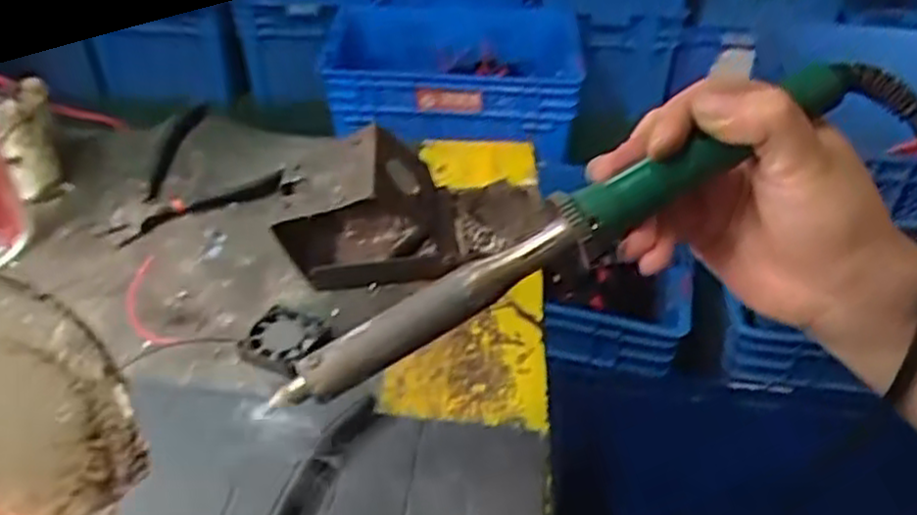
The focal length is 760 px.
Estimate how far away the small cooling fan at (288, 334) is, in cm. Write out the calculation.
Edges: (245, 337), (332, 337)
True size parallel to the image plane ≈ 5.0 cm
Size in the image = 332 − 245 = 87 px
Distance = focal length × true size ÷ size in the image = 760 × 5.0 ÷ 87 = 43.7 cm
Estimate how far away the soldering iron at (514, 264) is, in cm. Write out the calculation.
Edges: (265, 404), (847, 64)
True size parallel to the image plane ≈ 26.9 cm
Size in the image = √((847 − 265)² + (404 − 64)²) = 674 px
Distance = focal length × true size ÷ size in the image = 760 × 26.9 ÷ 674 = 30.3 cm
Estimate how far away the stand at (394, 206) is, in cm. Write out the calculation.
Edges: (310, 285), (535, 189)
True size parallel to the image plane ≈ 15.6 cm
Size in the image = √((535 − 310)² + (285 − 189)²) = 245 px
Distance = focal length × true size ÷ size in the image = 760 × 15.6 ÷ 245 = 48.4 cm
